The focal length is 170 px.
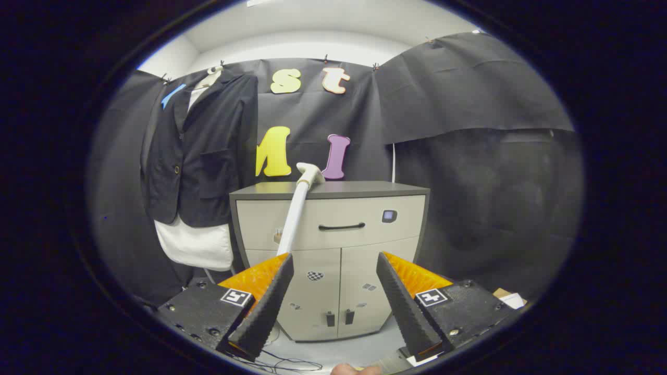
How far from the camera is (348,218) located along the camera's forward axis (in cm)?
40.2

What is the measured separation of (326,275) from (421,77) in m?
1.07

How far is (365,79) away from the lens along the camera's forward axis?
96.3 cm

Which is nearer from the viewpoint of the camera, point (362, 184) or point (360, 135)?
point (362, 184)

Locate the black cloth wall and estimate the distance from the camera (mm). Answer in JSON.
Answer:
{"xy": [469, 130], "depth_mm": 499}

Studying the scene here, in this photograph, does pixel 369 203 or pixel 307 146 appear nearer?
pixel 369 203

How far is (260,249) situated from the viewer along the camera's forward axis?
37.7 centimetres

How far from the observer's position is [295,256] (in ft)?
1.29

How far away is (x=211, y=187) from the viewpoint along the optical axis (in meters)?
0.39

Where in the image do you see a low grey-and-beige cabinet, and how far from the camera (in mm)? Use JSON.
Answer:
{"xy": [339, 245], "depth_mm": 410}

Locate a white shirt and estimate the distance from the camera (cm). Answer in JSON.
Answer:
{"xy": [197, 245], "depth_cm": 36.9}

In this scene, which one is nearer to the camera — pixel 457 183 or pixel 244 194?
pixel 244 194

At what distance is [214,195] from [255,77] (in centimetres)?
51.8

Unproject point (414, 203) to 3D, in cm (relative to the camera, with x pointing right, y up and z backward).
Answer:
(21.1, -3.0, -43.7)

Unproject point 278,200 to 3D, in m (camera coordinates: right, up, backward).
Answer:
(-0.133, -0.015, -0.367)

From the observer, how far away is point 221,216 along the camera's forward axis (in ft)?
1.31

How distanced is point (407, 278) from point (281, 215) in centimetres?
33.1

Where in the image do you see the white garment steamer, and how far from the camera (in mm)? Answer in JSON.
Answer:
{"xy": [297, 208], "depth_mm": 323}

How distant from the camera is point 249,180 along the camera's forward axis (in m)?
0.51

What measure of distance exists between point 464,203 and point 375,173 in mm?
600

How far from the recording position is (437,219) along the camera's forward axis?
2.423ft
